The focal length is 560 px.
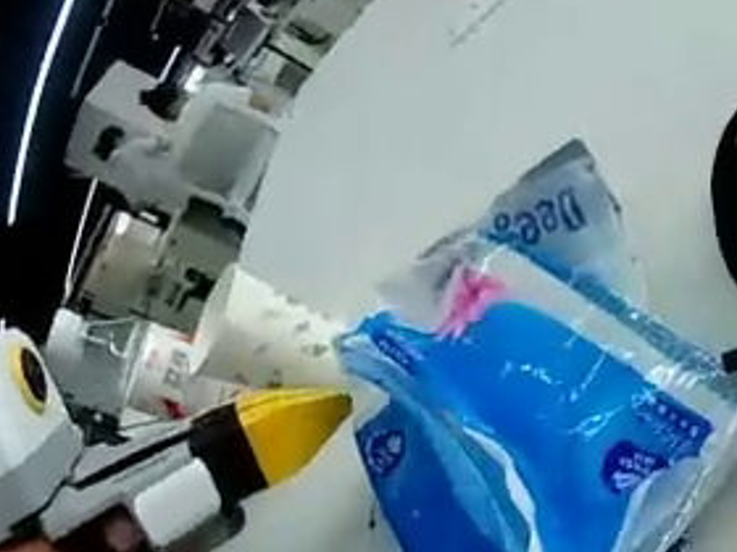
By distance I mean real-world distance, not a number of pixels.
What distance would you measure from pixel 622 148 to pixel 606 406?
4.71 inches

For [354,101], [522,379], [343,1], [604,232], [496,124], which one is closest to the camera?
[522,379]

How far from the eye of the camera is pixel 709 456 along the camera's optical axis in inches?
3.90

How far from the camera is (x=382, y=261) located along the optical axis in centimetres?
34.4

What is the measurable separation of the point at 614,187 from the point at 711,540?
134 millimetres

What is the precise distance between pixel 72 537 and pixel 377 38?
0.708 m

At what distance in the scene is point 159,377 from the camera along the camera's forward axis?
0.335 m

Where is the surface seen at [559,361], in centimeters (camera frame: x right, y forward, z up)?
(5.1, 14.2, -2.3)

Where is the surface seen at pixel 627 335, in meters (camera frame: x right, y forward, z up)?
(0.067, 0.132, -0.014)

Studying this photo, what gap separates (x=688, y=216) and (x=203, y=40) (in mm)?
4000

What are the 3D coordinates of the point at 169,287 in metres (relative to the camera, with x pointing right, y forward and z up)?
(-1.755, 4.677, -0.033)

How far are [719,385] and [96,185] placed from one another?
5327 mm

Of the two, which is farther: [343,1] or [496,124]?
[343,1]

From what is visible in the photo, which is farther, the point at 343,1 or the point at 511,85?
the point at 343,1

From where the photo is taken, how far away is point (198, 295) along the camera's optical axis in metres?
4.684

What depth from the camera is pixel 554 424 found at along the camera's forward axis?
129 mm

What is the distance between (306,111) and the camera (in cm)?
89.6

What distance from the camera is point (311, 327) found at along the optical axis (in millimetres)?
319

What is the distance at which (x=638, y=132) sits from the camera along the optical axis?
19.7 cm

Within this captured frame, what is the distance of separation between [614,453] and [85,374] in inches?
13.15

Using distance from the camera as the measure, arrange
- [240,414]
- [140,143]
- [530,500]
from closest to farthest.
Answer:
1. [530,500]
2. [240,414]
3. [140,143]

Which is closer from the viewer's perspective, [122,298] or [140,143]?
[140,143]

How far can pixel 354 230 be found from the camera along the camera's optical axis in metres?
0.416
